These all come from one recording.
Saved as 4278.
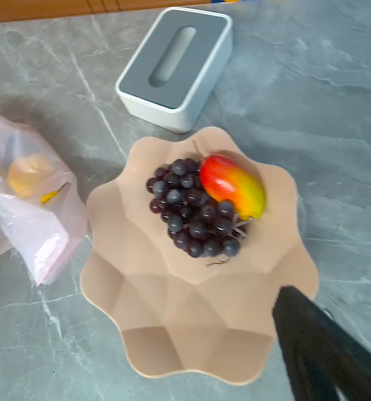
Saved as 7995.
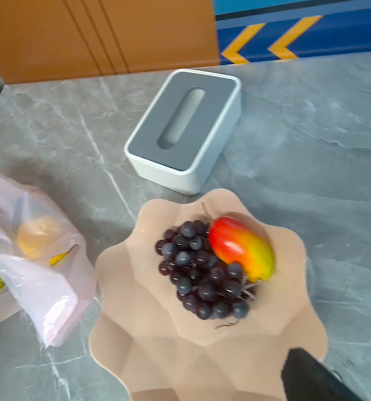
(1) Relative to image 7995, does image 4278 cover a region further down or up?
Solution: down
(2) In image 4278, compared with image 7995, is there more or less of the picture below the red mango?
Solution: more
